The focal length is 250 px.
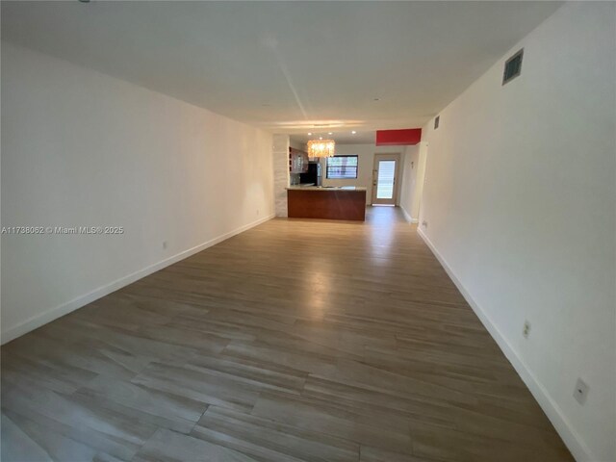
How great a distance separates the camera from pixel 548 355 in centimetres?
153

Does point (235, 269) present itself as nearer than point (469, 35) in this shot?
No

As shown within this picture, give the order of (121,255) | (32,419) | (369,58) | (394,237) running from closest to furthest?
(32,419)
(369,58)
(121,255)
(394,237)

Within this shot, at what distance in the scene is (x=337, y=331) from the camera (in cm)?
226

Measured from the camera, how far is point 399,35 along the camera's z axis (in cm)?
189

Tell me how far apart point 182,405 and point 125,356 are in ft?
2.49

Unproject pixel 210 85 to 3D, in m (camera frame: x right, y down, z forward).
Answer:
(-1.16, -1.74, 3.03)

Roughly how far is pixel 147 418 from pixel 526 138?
10.2 feet

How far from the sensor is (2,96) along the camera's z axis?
1.96 meters

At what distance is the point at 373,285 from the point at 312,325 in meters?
1.13

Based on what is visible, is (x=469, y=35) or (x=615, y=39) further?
(x=469, y=35)

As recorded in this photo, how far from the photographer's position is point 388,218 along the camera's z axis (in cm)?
752

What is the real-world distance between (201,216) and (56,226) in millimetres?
2121

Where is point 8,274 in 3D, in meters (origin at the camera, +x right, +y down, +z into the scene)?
(-2.45, 0.36, 2.08)

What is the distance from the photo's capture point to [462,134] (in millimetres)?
3271

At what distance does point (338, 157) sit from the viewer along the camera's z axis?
1009 centimetres

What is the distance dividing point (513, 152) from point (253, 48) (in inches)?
89.3

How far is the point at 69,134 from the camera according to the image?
2406 mm

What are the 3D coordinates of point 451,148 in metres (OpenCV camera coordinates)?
(2.08, -1.19, 3.67)

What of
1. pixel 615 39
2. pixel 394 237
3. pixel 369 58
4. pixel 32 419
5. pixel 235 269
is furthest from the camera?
pixel 394 237

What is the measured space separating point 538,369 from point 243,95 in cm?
401

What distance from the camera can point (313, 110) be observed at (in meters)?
4.24

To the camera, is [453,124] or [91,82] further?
[453,124]
